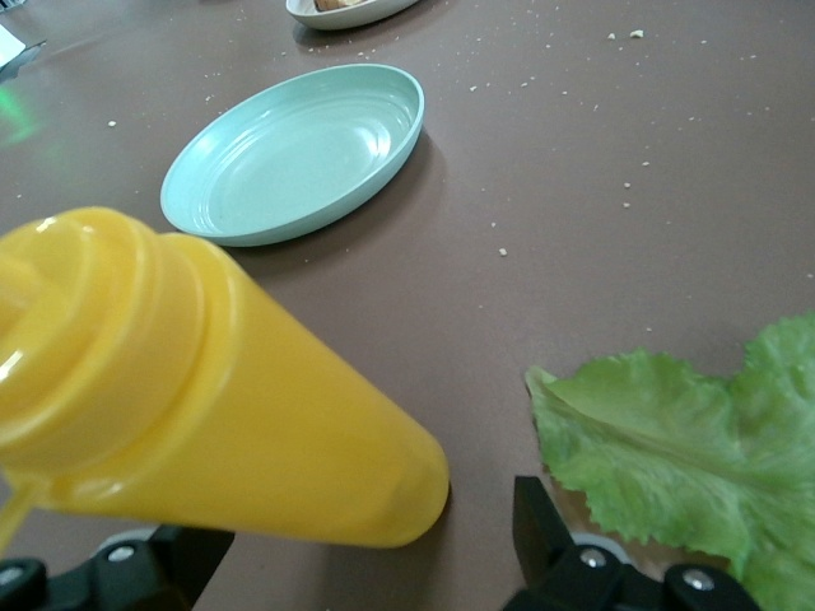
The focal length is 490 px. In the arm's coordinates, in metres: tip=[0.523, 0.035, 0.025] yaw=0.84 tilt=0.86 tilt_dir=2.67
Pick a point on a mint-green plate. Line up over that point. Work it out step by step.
Mint-green plate: pixel (299, 154)
Going straight down, the gripper lands at: (378, 486)
Gap right in the image ≈ -0.080 m
Gap up in the image ≈ 0.273 m
Image right, in the arm's axes = (cos(yaw), sin(yaw)) = (cos(0.84), sin(0.84)) = (0.667, 0.745)
Image up, in the arm's axes = (-sin(yaw), cos(yaw)) = (-0.745, 0.667)
Move = gap right × image right + gap up × image up = -0.080 × (0.667, 0.745) + 0.273 × (-0.745, 0.667) = (-0.257, 0.122) m
Target = tip + move = (0.523, 0.035) + (-0.257, 0.122) = (0.266, 0.157) m
Distance to move = √((-0.257)² + 0.122²) = 0.284 m
Lined up already (within 0.02 m)? 0.284 ≥ 0.02, so no
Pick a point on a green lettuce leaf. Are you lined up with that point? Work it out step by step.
Green lettuce leaf: pixel (689, 457)
Going straight down, the gripper lands at: (378, 486)
Gap right in the image ≈ 0.102 m
Gap up in the image ≈ 0.005 m
Image right, in the arm's axes = (cos(yaw), sin(yaw)) = (cos(0.84), sin(0.84)) = (0.667, 0.745)
Image up, in the arm's axes = (-sin(yaw), cos(yaw)) = (-0.745, 0.667)
Move = gap right × image right + gap up × image up = 0.102 × (0.667, 0.745) + 0.005 × (-0.745, 0.667) = (0.064, 0.079) m
Target = tip + move = (0.523, 0.035) + (0.064, 0.079) = (0.587, 0.114) m
Distance to move = √(0.064² + 0.079²) = 0.102 m
Lined up (within 0.02 m)? 0.102 ≥ 0.02, so no
